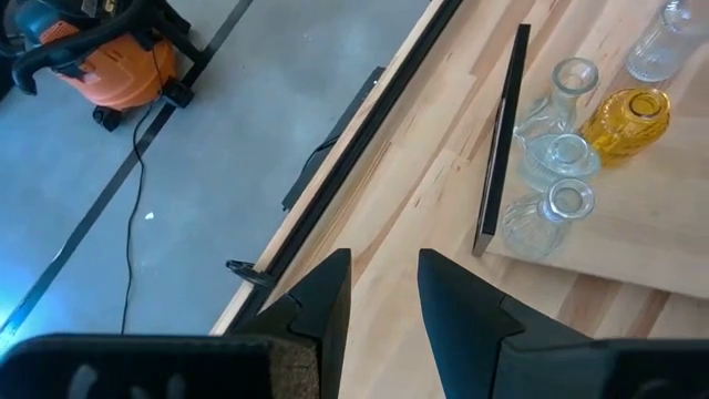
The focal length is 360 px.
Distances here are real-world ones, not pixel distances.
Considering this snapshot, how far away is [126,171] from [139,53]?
56.7 cm

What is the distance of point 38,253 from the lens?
173.3 cm

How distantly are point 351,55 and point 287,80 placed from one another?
0.314 meters

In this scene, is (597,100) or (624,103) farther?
(597,100)

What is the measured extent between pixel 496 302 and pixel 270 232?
1.462 m

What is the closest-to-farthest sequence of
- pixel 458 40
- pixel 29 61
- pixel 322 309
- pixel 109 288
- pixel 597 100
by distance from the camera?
pixel 322 309
pixel 597 100
pixel 458 40
pixel 29 61
pixel 109 288

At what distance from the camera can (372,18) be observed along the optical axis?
1.619 m

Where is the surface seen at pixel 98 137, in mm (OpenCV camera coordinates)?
(-1330, -333, 1823)

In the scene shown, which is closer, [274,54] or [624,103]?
[624,103]

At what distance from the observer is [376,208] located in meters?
0.506

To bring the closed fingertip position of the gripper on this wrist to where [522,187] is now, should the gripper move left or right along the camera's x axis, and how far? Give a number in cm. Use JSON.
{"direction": "right", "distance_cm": 18.6}

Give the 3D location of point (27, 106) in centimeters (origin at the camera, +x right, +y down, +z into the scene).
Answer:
(-185.6, -53.9, 199.8)

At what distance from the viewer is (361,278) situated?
48.6 cm

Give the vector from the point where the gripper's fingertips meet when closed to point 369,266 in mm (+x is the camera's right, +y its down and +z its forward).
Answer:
(7, 67, 378)

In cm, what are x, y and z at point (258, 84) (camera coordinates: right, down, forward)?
(-46.0, -55.2, 167.4)

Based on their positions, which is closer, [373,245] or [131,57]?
[373,245]

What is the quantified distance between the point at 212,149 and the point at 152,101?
472 millimetres

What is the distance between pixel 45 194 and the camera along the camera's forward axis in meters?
1.813

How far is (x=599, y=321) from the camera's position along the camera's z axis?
0.411m

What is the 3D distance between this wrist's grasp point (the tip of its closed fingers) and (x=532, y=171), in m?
0.342

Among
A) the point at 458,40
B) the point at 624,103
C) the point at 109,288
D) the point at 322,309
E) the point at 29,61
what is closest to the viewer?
the point at 322,309

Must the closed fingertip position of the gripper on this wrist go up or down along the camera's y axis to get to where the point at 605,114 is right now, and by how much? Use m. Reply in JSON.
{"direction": "up", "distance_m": 0.106}

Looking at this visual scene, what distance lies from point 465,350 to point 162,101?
205.1 centimetres

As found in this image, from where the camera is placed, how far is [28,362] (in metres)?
0.035

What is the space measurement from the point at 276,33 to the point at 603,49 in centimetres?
155.7

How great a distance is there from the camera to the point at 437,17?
1.796 feet

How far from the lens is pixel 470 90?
518mm
